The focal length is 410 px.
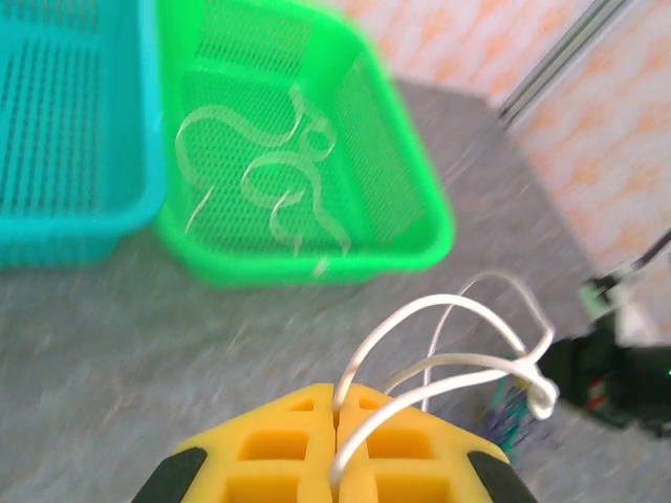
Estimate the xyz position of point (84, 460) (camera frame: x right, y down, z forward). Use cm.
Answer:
(-16.0, 13.5, 26.5)

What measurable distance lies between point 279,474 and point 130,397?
281 millimetres

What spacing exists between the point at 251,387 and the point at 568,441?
34.4 centimetres

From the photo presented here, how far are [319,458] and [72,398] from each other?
0.943 feet

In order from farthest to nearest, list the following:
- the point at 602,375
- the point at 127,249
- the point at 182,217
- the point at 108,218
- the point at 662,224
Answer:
1. the point at 662,224
2. the point at 182,217
3. the point at 127,249
4. the point at 602,375
5. the point at 108,218

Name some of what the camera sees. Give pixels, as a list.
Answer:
- white cable [451, 362]

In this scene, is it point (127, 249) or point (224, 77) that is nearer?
point (127, 249)

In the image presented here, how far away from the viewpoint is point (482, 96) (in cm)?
79.5

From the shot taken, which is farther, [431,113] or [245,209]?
[431,113]

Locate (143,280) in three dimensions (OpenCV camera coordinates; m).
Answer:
(-0.156, 0.023, 0.343)

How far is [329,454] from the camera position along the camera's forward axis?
0.208ft

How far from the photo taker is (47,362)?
28.5 cm

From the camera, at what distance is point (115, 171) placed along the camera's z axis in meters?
0.367

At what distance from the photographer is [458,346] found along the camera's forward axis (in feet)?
1.446

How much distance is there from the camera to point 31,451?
25.7 cm

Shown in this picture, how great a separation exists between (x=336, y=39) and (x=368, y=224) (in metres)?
0.251

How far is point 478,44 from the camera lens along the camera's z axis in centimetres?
69.1

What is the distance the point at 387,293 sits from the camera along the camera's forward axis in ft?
1.443
